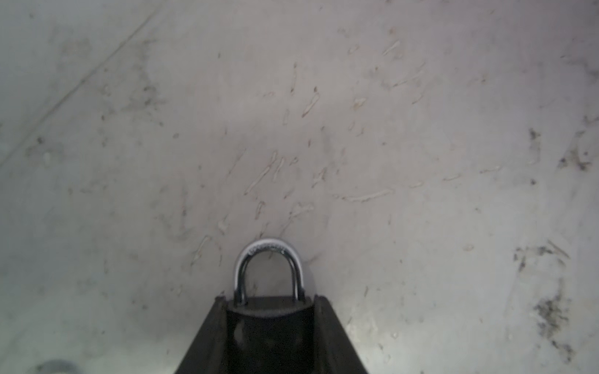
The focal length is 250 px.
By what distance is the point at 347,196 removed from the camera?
0.334 ft

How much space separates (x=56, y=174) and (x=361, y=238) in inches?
4.81

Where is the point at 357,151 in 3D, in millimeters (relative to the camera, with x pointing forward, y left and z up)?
(101, -22, 14)

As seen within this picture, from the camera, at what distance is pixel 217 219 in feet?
0.314

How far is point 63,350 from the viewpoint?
0.300ft

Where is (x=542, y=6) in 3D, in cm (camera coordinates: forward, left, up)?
(10.7, -9.6, 6.8)

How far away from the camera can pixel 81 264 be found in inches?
3.53

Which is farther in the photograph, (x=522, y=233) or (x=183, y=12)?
(x=522, y=233)

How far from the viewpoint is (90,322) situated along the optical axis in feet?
0.302

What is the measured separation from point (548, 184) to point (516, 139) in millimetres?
22

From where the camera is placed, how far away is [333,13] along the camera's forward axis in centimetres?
9.5

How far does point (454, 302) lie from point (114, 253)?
138mm

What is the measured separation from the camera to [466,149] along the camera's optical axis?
4.21 inches

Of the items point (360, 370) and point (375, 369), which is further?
point (375, 369)

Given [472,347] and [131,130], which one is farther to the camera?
[472,347]

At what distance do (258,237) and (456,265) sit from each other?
0.267 feet

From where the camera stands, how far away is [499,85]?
10.7 cm

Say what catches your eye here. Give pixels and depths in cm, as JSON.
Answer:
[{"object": "silver shackle", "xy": [270, 256], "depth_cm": 10.0}, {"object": "black padlock", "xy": [270, 339], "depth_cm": 8.1}]
